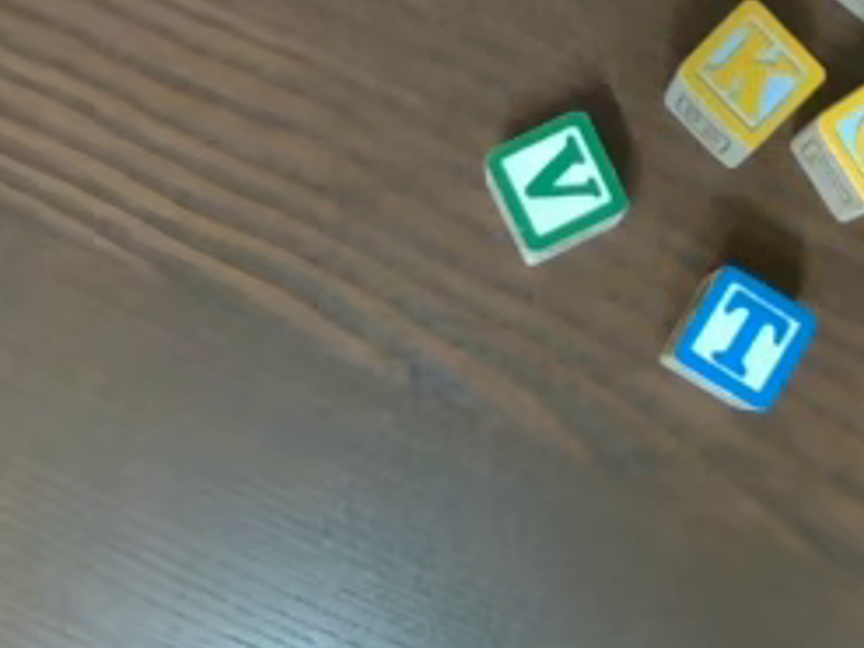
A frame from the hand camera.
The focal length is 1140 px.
What does the green-framed cube near column 554, row 176 measure across (centimetres)? Leave out the unit. Answer: 3.3
the blue-framed cube near column 746, row 327 how wide
Give it in centimetres. Leave out the unit. Answer: 3.2
Say how far the green-framed cube near column 554, row 176 is from the blue-framed cube near column 746, row 327. Give it in centimetres. Leave out the unit. Answer: 6.6
What's the depth of the green-framed cube near column 554, row 176 in this frame (centimetres)? Leave out the unit. Answer: 30.5
